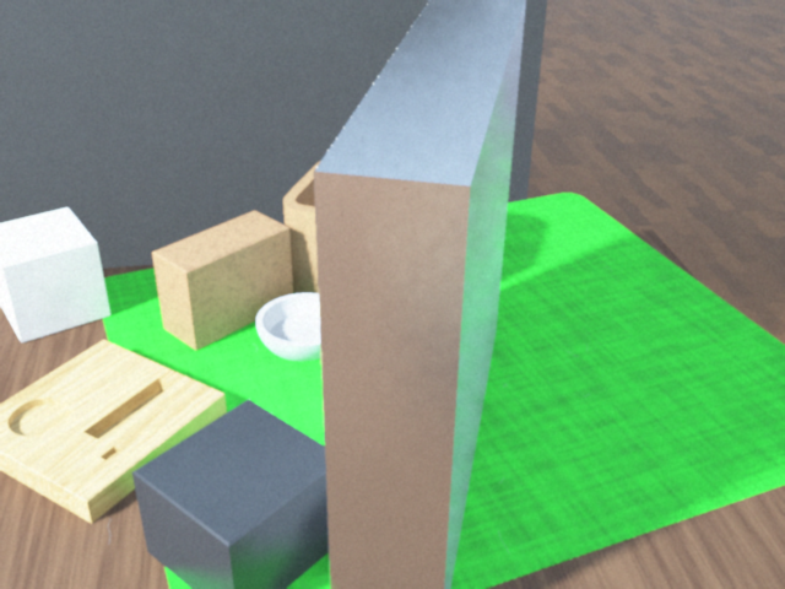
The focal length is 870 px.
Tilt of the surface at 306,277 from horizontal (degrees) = 90
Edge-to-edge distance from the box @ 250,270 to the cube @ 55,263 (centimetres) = 3.7
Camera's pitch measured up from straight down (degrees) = 58
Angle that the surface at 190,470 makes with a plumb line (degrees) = 90
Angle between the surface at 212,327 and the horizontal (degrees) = 90
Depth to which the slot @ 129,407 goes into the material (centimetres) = 0.8
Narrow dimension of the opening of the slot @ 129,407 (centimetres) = 1.1
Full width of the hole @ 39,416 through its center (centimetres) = 2.9
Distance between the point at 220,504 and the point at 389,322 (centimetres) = 11.9
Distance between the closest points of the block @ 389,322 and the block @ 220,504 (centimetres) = 0.4
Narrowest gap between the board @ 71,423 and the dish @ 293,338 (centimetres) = 4.8
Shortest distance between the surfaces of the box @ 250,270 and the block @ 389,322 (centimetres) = 8.2
